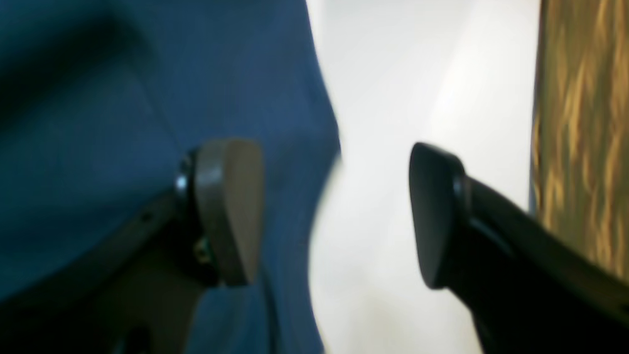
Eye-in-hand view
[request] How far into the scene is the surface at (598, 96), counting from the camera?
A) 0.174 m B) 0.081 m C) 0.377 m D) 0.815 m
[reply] C) 0.377 m
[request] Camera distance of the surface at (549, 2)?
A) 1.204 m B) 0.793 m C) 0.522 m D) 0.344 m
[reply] D) 0.344 m
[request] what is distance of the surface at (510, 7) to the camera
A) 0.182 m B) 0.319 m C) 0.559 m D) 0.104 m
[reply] B) 0.319 m
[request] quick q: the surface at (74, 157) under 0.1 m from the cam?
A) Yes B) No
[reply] B) No
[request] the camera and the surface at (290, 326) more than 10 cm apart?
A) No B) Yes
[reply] B) Yes
